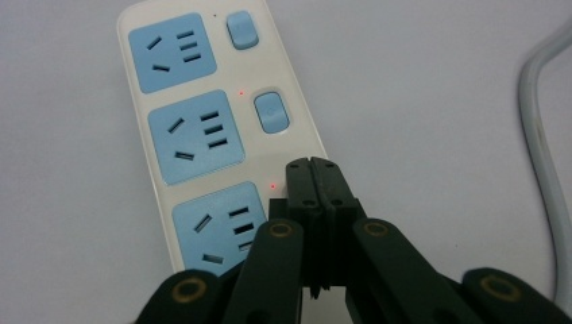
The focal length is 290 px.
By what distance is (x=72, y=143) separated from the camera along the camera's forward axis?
15.1 centimetres

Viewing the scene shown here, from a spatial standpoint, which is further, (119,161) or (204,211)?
(119,161)

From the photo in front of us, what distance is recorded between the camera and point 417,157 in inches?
5.90

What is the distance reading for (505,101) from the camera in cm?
15.7

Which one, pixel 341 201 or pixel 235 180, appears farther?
pixel 235 180

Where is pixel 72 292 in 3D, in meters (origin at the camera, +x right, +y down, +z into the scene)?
(-0.098, 0.060, 0.133)

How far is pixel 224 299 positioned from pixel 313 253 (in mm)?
29

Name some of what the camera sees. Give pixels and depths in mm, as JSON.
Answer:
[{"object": "strip", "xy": [196, 134], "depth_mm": 121}, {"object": "small red light", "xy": [271, 185], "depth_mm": 116}]

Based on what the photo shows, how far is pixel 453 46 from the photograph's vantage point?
0.543ft

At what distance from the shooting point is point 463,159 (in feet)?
0.491

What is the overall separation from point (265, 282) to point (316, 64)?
13.4 cm

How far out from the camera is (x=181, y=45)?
13.1 centimetres

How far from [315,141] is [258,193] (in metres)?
0.032

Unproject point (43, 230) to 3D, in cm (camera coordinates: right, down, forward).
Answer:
(-11.7, 3.3, 14.0)

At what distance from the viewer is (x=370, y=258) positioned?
2.42 inches

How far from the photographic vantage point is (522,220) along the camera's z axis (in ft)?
0.468

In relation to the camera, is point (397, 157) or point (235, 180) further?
point (397, 157)

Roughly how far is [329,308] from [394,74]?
0.123 meters
